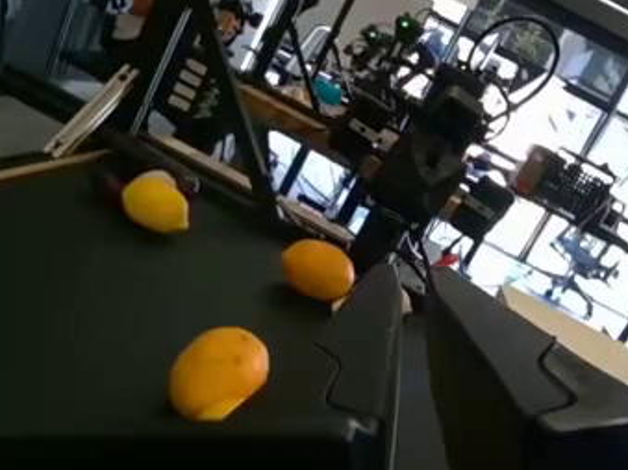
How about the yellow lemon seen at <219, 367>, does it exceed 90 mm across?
No.
